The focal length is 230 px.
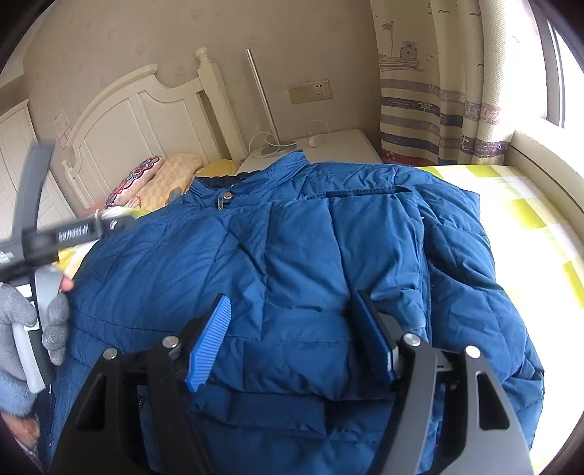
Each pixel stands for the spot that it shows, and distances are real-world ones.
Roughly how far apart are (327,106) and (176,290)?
0.903 meters

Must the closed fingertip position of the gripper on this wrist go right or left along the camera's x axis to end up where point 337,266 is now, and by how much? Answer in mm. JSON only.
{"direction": "right", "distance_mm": 24}

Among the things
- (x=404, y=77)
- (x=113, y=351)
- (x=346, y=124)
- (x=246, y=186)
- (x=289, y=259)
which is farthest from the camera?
(x=346, y=124)

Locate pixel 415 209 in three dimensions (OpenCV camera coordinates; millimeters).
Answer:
(83, -20, 133)

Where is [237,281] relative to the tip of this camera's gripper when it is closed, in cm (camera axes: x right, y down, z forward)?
(-3.3, -1.2, 0.3)

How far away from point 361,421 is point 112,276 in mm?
234

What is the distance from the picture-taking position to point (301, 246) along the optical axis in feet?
0.449

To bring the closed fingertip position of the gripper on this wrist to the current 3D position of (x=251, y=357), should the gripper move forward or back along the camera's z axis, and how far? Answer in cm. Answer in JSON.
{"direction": "back", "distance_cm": 3.1}

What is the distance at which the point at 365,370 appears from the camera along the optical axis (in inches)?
3.33

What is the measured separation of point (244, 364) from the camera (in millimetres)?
97

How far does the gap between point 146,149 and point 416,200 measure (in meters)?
1.245

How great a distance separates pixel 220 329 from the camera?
0.095 m

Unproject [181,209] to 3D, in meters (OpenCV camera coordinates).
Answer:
(-0.148, -0.042, 0.277)

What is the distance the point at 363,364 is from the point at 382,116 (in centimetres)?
72.0

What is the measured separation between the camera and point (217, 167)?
892mm

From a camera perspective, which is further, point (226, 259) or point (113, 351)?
point (226, 259)

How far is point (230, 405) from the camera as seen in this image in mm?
89

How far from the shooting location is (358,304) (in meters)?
0.097

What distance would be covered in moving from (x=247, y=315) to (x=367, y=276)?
0.066m

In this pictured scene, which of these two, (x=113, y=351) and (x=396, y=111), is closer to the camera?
(x=113, y=351)

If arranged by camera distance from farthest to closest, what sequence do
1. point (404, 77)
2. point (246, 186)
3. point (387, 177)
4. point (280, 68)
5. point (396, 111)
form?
1. point (280, 68)
2. point (396, 111)
3. point (404, 77)
4. point (246, 186)
5. point (387, 177)

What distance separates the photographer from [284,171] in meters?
0.264

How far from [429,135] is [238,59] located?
76.4 cm

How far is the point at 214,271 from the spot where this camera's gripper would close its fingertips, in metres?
0.057

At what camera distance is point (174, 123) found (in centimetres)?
84.9

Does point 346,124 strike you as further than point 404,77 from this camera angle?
Yes

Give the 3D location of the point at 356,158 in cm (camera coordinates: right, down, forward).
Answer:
(20.1, -25.1, 63.8)
